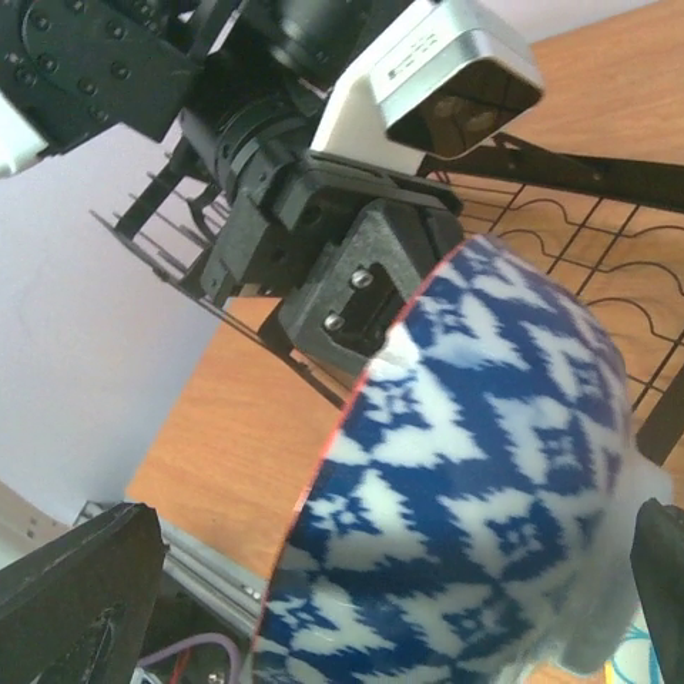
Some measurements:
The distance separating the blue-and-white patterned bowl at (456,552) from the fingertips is 0.6 inches.
